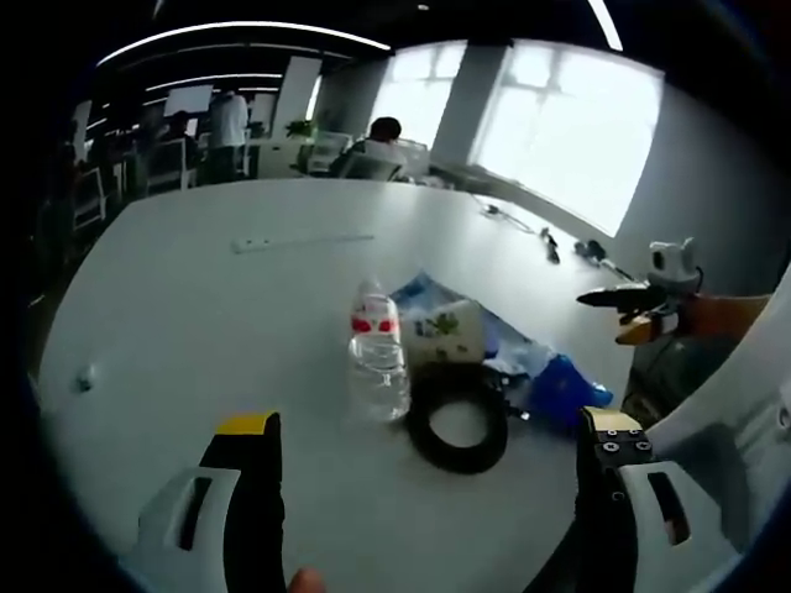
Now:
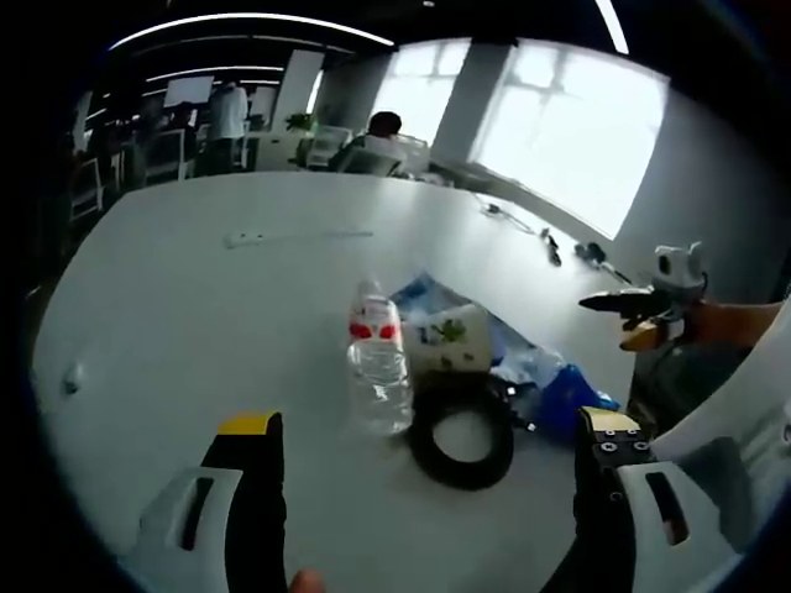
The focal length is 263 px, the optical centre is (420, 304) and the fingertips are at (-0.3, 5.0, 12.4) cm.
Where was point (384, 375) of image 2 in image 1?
[383, 364]
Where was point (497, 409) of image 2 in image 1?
[491, 398]
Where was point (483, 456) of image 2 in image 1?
[479, 442]
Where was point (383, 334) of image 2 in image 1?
[382, 327]
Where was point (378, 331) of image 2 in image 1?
[378, 325]
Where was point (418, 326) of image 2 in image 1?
[415, 320]
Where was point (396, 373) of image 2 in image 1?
[394, 363]
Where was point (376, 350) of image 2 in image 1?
[376, 342]
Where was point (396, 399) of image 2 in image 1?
[395, 387]
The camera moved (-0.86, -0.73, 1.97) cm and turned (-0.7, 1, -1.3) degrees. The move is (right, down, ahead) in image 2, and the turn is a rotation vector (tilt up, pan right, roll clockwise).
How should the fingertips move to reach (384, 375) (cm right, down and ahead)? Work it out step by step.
In image 1: (383, 364)
Lens distortion: small
Without the rotation = (383, 364) rotated by (0.7, -1, 1.3) degrees = (377, 360)
Disparity in y = 360 − 375 = -15 px
Pixels from centre = 360 − 304 = 56 px
Depth = (focal length × move down − pixels from centre × move ahead) ÷ disparity = (263 × (-0.73) − 56 × 1.97) ÷ (-15) = (-191.99 − 110.32) ÷ (-15) = -302.31 ÷ (-15) = 20.2 cm
Right of the camera ≈ -2.9 cm
Down from the camera ≈ 5.6 cm
Offset = (right, down, depth) − fingertips = (-2.9, 5.6, 20.2) − (-0.3, 5.0, 12.4) = (-2.6, 0.6, 7.8) cm
Between the fingers? no
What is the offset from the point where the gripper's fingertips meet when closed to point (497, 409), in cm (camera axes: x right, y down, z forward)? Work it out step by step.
In image 1: (491, 398)
Lens distortion: too large to triangulate
Estimated depth ≈ 24.2 cm
Right of the camera ≈ 7.7 cm
Down from the camera ≈ 10.6 cm
Offset = (right, down, depth) − fingertips = (7.7, 10.6, 24.2) − (-0.3, 5.0, 12.4) = (8.0, 5.6, 11.8) cm
Between the fingers? no
